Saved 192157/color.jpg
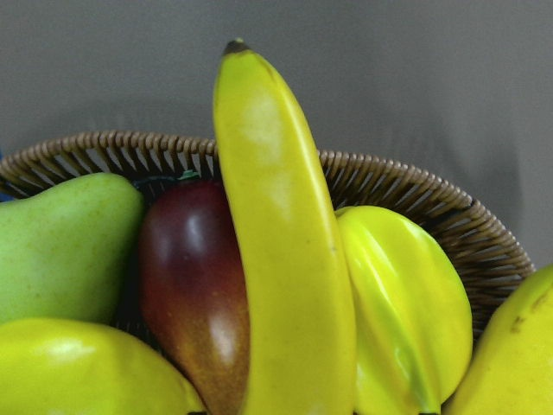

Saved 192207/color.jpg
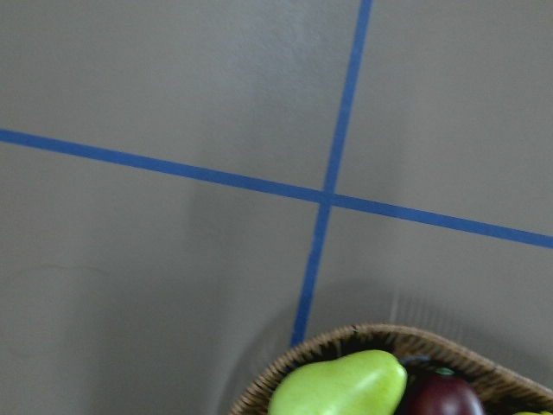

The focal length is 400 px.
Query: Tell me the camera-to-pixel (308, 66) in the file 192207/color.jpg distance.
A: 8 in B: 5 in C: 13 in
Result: C: 13 in
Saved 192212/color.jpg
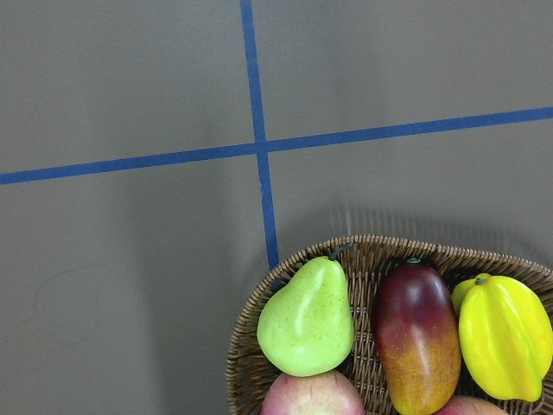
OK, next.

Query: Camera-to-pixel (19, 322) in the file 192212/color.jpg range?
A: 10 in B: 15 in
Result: B: 15 in
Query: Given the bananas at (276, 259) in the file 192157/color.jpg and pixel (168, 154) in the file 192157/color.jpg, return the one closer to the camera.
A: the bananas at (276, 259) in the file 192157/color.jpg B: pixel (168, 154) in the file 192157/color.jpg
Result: A: the bananas at (276, 259) in the file 192157/color.jpg
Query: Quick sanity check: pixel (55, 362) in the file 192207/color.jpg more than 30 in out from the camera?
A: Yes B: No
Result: B: No
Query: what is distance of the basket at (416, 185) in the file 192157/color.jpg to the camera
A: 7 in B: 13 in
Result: A: 7 in
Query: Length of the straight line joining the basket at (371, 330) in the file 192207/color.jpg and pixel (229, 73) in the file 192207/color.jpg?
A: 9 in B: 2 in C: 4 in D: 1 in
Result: A: 9 in
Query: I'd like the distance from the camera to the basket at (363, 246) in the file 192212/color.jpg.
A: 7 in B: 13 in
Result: B: 13 in
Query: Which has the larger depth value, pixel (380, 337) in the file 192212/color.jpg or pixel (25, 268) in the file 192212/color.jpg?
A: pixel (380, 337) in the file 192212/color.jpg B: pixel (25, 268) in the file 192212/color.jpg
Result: B: pixel (25, 268) in the file 192212/color.jpg
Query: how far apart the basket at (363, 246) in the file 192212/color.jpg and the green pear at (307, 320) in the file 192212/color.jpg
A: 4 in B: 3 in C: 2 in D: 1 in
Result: B: 3 in
